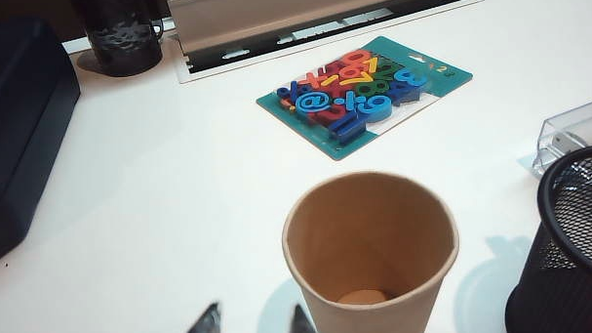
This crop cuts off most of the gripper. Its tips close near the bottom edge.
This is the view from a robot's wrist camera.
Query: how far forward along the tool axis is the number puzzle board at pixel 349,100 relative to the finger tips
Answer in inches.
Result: 12.5 in.
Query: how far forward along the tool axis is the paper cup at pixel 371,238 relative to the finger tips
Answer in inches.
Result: 4.8 in.
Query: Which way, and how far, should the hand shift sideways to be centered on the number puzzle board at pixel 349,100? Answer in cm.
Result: 5.4 cm to the right.
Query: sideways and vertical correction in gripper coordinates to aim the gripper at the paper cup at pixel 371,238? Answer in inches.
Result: 1.9 in to the right; 3.2 in down.
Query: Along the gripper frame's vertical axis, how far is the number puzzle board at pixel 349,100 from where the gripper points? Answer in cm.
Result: 8.4 cm down.
